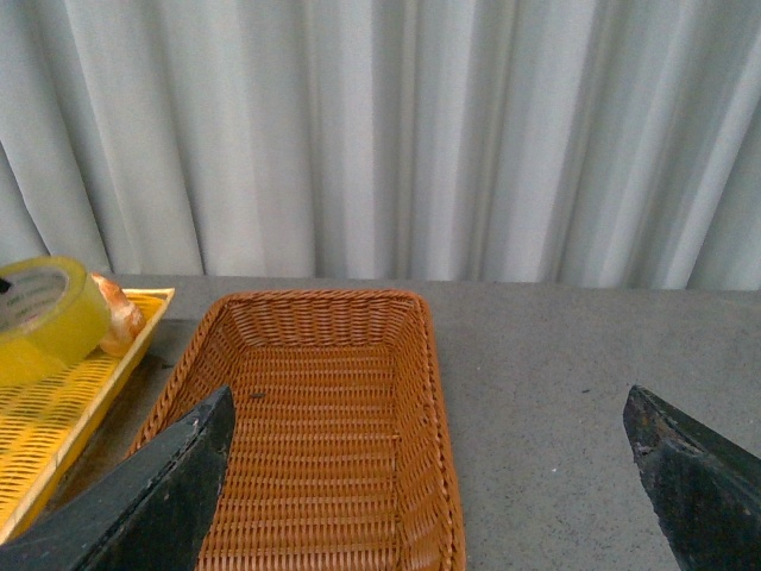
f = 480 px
> Gripper-to-basket @ x=322, y=416 alignment offset, please. Round it.
3 inches left and 11 inches down.
> Tell me the distance between the camera and the basket @ x=322, y=416. Round it.
About 18 inches.
> how far ahead along the gripper direction is the tape @ x=48, y=314
Round it.
About 10 inches.
> Q: lateral offset of the tape @ x=48, y=314 from the end effector's fingertips. Round it.
11 inches left.
